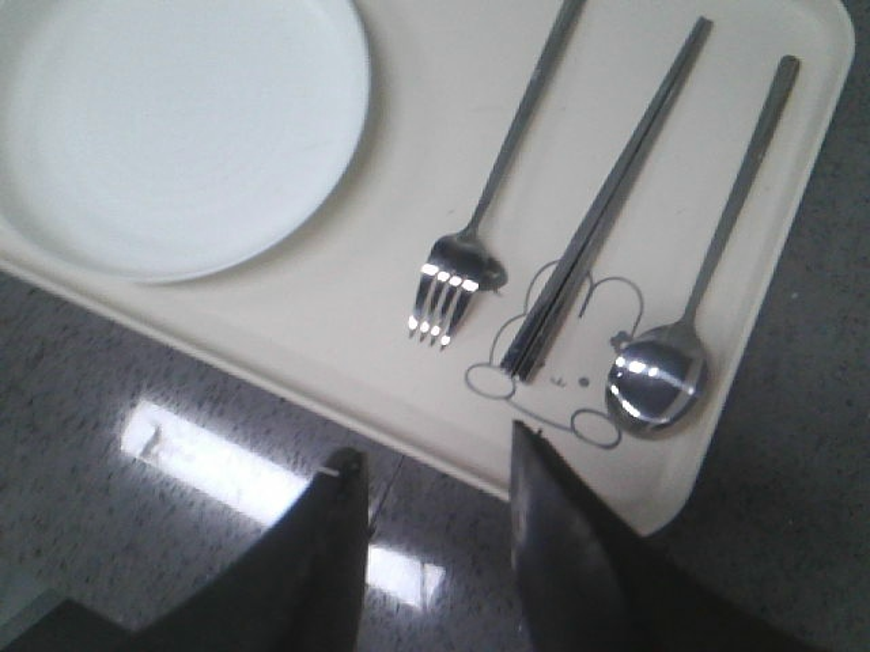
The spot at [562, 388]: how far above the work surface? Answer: about 0.0 centimetres
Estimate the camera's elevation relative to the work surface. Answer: about 28.3 centimetres
